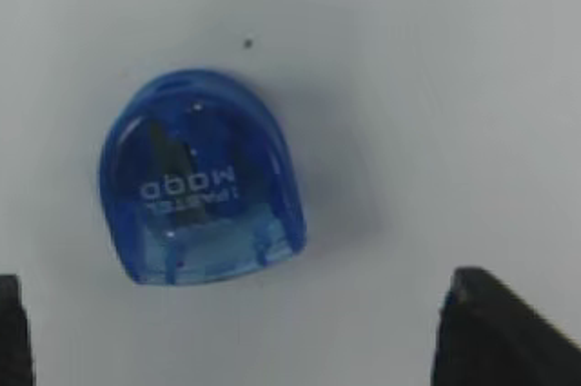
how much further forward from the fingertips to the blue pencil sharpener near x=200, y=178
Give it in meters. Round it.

0.05 m

